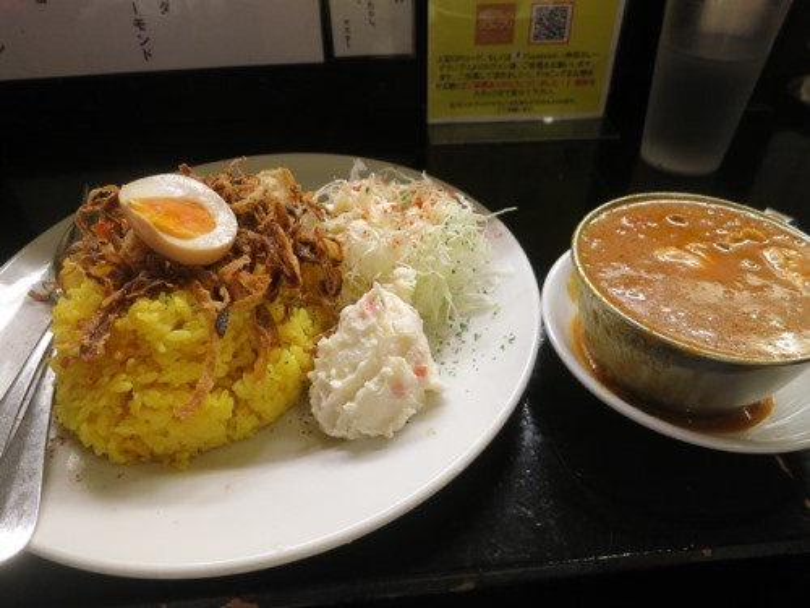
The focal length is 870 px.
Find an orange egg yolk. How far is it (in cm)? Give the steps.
Position in the image: (175, 216)
Edges: (130, 203), (214, 226)
Size in pixels = √((214 − 130)² + (226 − 203)²) = 87 px
Physical size ≈ 3.7 cm
Distance = focal length × physical size / size in pixels = 870 × 3.7 / 87 = 37.0 cm
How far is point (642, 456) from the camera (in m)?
0.35
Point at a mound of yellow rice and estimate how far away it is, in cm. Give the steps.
Position in the image: (169, 376)
Edges: (59, 383), (308, 370)
Size in pixels = √((308 − 59)² + (383 − 370)²) = 249 px
Physical size ≈ 9.9 cm
Distance = focal length × physical size / size in pixels = 870 × 9.9 / 249 = 34.6 cm
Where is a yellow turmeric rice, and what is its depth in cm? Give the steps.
Position in the image: (185, 333)
Edges: (55, 414), (328, 245)
Size in pixels = √((328 − 55)² + (414 − 245)²) = 321 px
Physical size ≈ 12.9 cm
Distance = focal length × physical size / size in pixels = 870 × 12.9 / 321 = 35.0 cm
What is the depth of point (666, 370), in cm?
32.6
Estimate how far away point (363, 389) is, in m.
0.34
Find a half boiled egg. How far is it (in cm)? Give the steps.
Position in the image: (179, 218)
Edges: (120, 188), (232, 244)
Size in pixels = √((232 − 120)² + (244 − 188)²) = 125 px
Physical size ≈ 5.2 cm
Distance = focal length × physical size / size in pixels = 870 × 5.2 / 125 = 36.2 cm
